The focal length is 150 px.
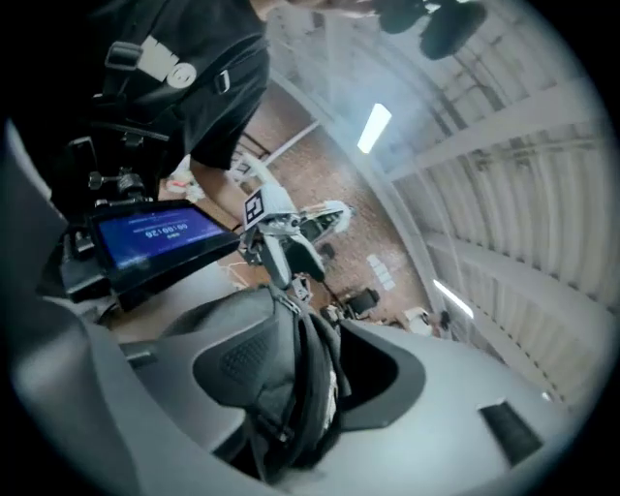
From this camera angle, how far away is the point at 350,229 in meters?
3.352

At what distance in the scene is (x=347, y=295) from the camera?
3793 mm

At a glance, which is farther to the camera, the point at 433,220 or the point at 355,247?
the point at 355,247

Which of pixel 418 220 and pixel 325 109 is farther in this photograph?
pixel 418 220

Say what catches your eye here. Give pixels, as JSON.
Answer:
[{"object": "bag", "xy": [290, 407]}]

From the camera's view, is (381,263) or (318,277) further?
(381,263)

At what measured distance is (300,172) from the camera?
10.383ft

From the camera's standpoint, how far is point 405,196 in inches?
114.51

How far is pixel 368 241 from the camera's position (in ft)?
11.010

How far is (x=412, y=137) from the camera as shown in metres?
1.538

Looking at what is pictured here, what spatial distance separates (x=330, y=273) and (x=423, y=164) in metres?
3.003

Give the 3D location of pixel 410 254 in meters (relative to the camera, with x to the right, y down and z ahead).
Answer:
(2.489, 0.189, 3.166)

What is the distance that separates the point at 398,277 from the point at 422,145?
3043mm

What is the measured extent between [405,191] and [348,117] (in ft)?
6.676

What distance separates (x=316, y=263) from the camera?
0.296 meters

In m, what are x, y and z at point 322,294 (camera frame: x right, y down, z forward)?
(0.333, 1.129, 3.390)

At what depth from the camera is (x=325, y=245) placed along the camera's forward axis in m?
3.527

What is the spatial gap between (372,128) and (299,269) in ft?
6.786
